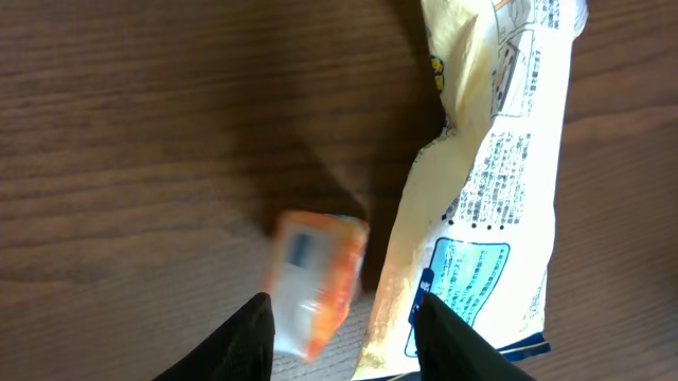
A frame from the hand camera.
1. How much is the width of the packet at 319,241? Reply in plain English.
A grasp on the packet at 319,241 requires a jaw opening of about 41 millimetres.
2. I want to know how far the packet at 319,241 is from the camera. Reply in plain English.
Relative to the camera, the packet at 319,241 sits at a depth of 158 millimetres.
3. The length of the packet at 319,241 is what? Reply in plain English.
Taking its longest dimension, the packet at 319,241 measures about 66 millimetres.
